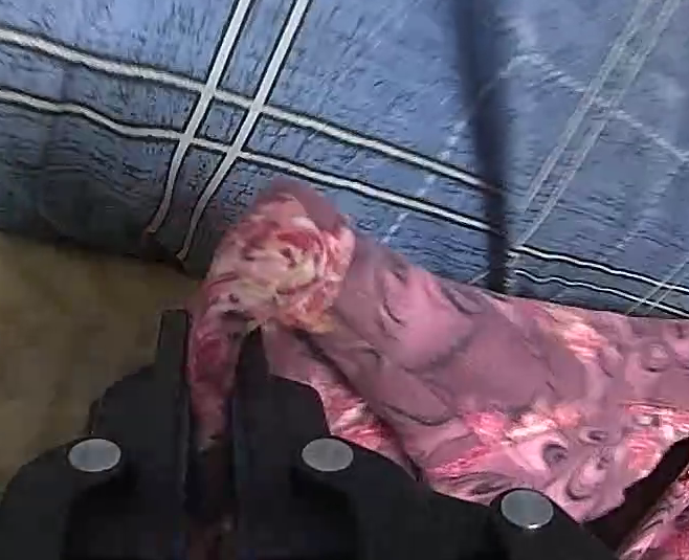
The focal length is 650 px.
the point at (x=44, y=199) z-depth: 0.166 m
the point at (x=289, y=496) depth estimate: 0.086 m
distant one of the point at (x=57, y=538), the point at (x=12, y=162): the point at (x=12, y=162)
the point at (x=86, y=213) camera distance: 0.175 m
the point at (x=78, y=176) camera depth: 0.164 m
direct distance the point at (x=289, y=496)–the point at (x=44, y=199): 0.122 m
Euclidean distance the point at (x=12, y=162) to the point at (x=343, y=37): 0.095 m
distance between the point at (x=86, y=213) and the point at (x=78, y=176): 0.014 m
